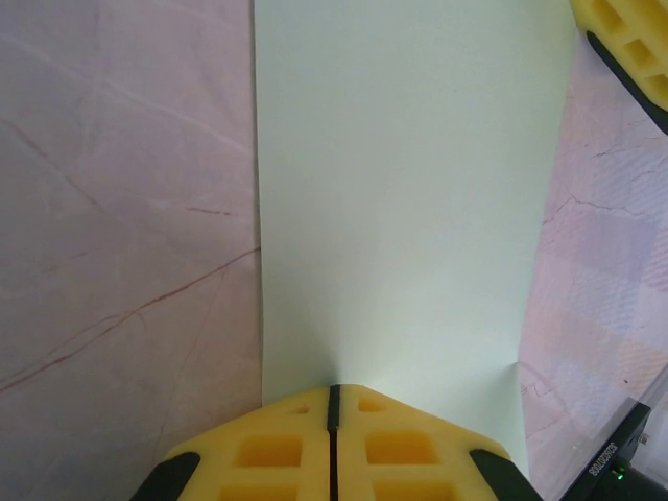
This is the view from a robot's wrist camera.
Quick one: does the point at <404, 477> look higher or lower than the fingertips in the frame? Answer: The point at <404, 477> is lower in the frame.
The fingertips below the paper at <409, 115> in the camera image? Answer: Yes.
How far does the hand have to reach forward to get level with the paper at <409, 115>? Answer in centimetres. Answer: 1.6 cm ahead.
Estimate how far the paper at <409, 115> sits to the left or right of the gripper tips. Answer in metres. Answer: It's 0.015 m to the right.
